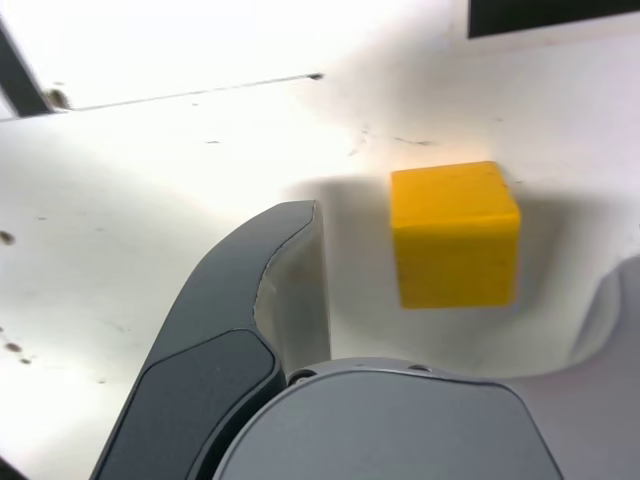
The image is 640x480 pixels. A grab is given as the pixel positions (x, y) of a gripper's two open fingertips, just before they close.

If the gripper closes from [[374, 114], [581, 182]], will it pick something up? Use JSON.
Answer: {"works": false, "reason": "slips"}

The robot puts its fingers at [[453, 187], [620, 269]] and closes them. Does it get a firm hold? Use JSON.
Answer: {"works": false, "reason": "finger_hits_object"}

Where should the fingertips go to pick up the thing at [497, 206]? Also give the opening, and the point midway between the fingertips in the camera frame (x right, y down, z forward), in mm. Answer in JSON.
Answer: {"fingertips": [[365, 224], [531, 213]], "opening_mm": 60, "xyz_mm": [48, -8, 147]}

